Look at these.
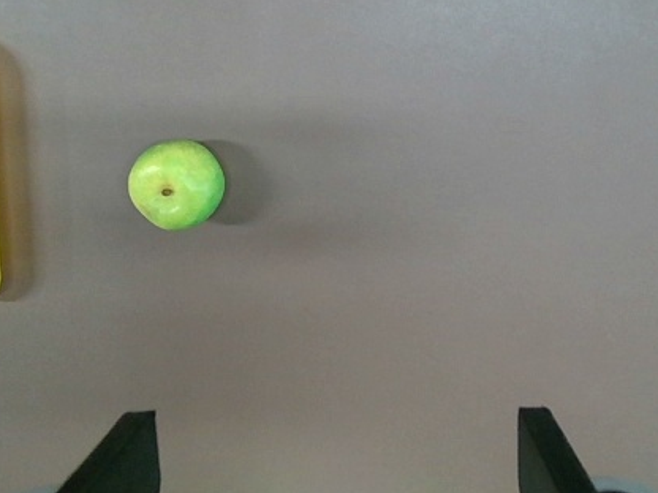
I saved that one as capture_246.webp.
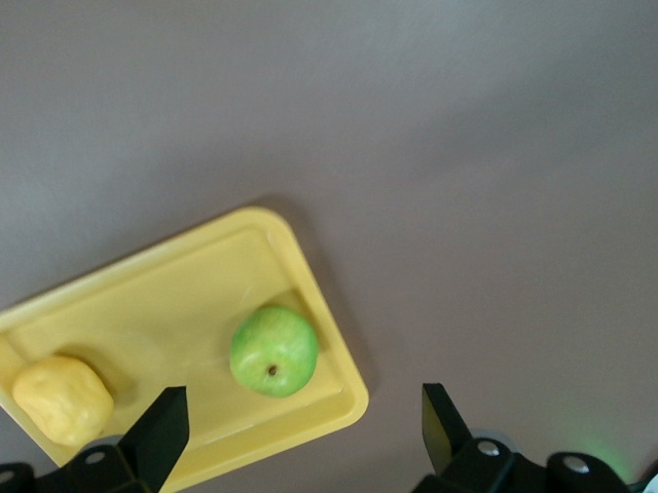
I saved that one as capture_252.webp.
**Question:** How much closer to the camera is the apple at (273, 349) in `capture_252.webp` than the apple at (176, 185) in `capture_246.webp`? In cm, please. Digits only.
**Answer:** 18.7

